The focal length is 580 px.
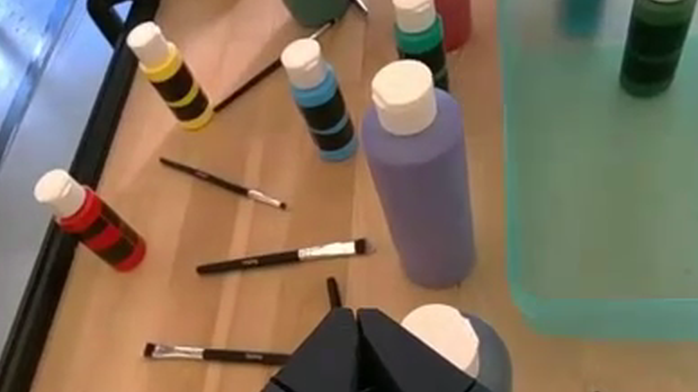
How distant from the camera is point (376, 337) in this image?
0.090m

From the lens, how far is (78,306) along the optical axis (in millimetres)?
441

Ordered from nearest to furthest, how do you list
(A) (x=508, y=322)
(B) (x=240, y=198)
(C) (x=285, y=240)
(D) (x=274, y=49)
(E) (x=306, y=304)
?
(A) (x=508, y=322), (E) (x=306, y=304), (C) (x=285, y=240), (B) (x=240, y=198), (D) (x=274, y=49)

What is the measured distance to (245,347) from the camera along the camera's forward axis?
0.389m

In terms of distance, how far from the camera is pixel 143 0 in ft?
2.067

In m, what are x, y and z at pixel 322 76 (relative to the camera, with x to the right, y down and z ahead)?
(-0.019, -0.080, 0.400)

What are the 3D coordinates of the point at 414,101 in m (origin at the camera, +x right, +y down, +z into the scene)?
(0.028, -0.040, 0.259)

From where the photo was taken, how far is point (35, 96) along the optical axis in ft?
6.901

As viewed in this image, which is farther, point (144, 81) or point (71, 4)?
point (71, 4)

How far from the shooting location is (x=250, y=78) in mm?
535

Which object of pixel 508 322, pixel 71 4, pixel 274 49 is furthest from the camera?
pixel 71 4

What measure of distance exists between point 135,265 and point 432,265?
24.0cm

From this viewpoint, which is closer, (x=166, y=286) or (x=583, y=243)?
(x=583, y=243)

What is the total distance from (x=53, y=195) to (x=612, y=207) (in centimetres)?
36.6

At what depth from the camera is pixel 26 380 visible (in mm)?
408

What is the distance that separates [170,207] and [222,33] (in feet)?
0.687

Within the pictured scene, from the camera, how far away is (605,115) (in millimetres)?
428

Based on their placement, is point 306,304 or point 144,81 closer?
point 306,304

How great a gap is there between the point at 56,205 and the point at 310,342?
34.9 centimetres

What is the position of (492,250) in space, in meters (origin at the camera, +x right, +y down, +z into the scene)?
(0.092, 0.036, 0.389)

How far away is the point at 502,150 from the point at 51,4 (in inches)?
101.71

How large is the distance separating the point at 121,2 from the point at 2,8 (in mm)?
2386

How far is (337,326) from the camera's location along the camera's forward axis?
95 millimetres
